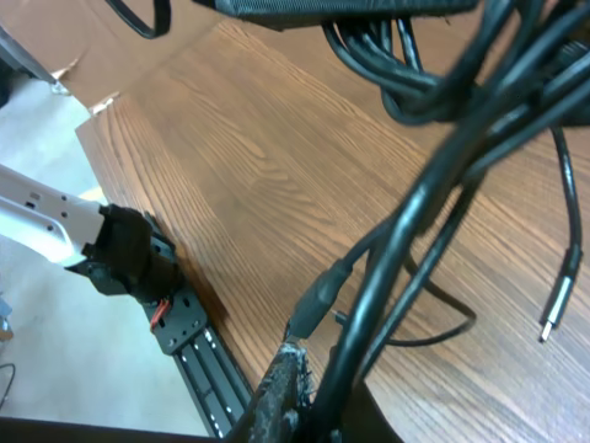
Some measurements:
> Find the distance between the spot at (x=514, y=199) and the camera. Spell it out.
Eighteen inches.
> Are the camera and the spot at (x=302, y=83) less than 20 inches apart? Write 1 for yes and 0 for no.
0
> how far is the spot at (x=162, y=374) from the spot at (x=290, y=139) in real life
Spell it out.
Forty-six inches.
